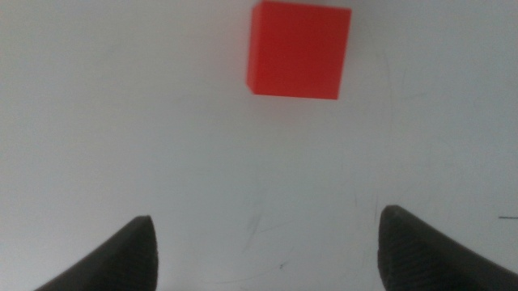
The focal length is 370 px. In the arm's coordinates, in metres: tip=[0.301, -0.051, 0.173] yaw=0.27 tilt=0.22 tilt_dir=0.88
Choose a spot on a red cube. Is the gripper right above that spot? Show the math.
Red cube: at (299, 49)
Spot straight below the gripper: (227, 142)
Gap right in the image ≈ 0.039 m
Gap up in the image ≈ 0.061 m
Image right, in the arm's axes = (cos(yaw), sin(yaw)) = (cos(0.27), sin(0.27)) = (0.964, 0.267)
Image up, in the arm's axes = (-sin(yaw), cos(yaw)) = (-0.267, 0.964)
Move = gap right × image right + gap up × image up = 0.039 × (0.964, 0.267) + 0.061 × (-0.267, 0.964) = (0.021, 0.069) m
Target = tip + move = (0.301, -0.051) + (0.021, 0.069) = (0.322, 0.018) m
Length of the move = √(0.021² + 0.069²) = 0.072 m
Lined up (within 0.02 m)? 0.072 ≥ 0.02, so no
